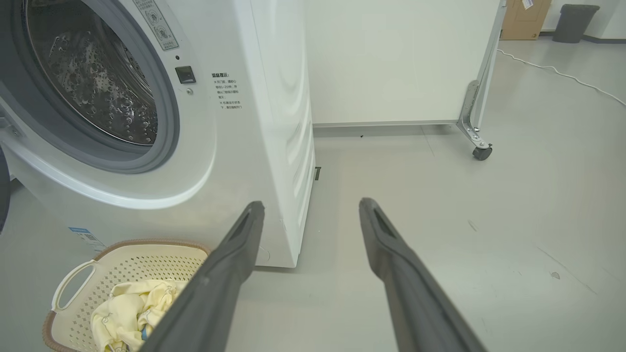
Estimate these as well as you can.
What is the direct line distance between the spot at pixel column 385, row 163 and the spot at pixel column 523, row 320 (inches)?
22.8 inches
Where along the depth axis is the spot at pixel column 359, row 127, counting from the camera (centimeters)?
113.1 centimeters
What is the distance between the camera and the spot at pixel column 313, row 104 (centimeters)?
97.6 centimeters
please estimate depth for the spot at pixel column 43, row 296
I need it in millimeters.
604 millimeters
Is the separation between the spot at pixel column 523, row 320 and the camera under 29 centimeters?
Nope
